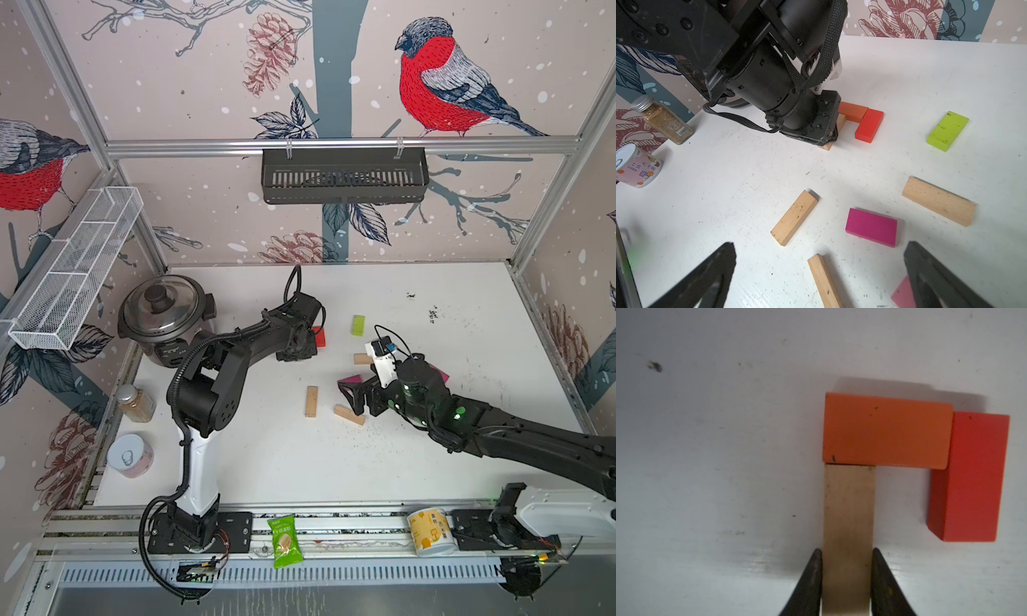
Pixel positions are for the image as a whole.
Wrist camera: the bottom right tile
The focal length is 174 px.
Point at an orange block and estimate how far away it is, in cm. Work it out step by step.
Pixel: (886, 430)
Edge pixels: (823, 427), (950, 439)
Size in pixels = √((950 - 823)² + (439 - 427)²) = 128 px
Real size ≈ 5.9 cm
Distance from the camera = focal length · real size / size in pixels = 174 · 5.9 / 128 = 8.0 cm
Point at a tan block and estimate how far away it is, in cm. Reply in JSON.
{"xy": [848, 510], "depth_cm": 8.1}
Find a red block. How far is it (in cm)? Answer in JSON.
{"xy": [973, 478], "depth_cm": 8.3}
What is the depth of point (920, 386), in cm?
9.1
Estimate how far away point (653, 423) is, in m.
0.085
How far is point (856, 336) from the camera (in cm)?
8.7
